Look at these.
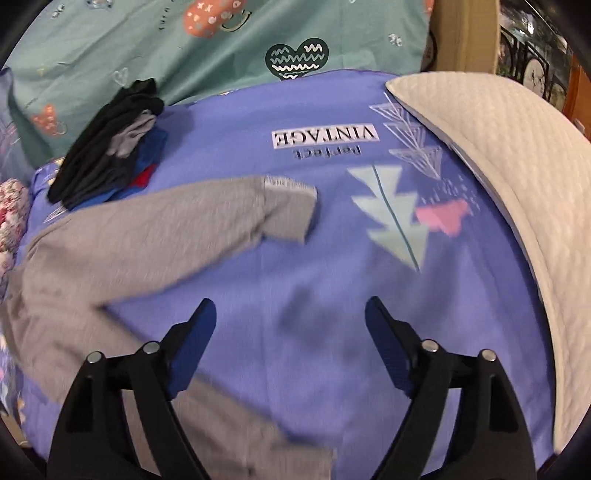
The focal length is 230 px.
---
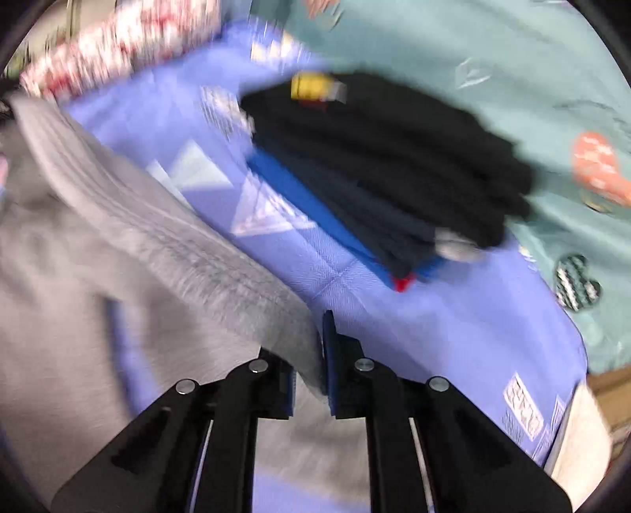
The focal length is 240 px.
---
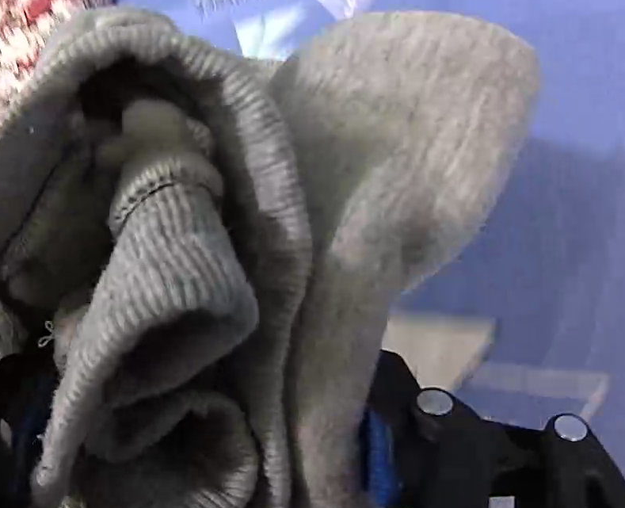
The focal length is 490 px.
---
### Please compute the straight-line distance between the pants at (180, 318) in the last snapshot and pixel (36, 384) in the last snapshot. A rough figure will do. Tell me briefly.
Roughly 4 cm.

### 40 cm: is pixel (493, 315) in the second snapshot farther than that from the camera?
No.

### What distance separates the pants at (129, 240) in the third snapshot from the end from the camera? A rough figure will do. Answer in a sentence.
The depth is 27 cm.

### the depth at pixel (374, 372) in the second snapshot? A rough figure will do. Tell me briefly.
7 cm from the camera.

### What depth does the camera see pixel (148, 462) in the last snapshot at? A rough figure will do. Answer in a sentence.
The depth is 9 cm.

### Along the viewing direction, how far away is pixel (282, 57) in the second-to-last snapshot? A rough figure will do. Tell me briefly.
Maybe 37 cm.

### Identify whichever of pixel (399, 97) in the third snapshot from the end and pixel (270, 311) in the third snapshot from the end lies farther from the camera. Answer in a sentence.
Pixel (399, 97) in the third snapshot from the end is the farther one.

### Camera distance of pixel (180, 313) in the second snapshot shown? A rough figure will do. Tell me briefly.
About 18 cm.

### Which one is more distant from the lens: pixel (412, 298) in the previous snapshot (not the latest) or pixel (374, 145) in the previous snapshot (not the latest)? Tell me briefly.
Probably pixel (412, 298) in the previous snapshot (not the latest).

